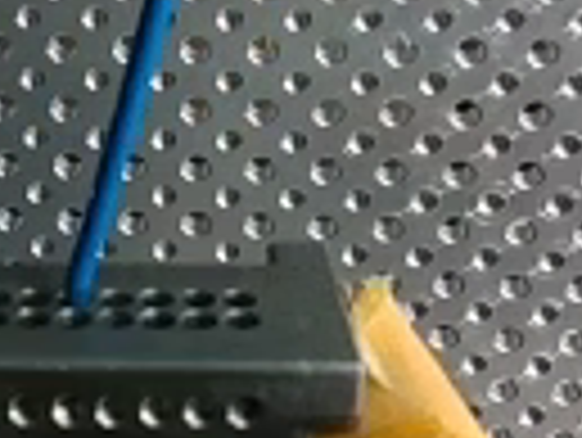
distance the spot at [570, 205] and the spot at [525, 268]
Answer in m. Going straight from the spot at [570, 205] to the spot at [525, 268] covers 0.025 metres.
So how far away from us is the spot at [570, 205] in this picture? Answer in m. From the viewpoint of this photo, the spot at [570, 205] is 0.432 metres away.
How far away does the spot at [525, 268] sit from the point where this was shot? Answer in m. Relative to the camera, the spot at [525, 268] sits at a depth of 0.442 metres.
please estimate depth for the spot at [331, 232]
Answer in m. The spot at [331, 232] sits 0.437 metres from the camera.
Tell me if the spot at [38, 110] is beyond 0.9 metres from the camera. no
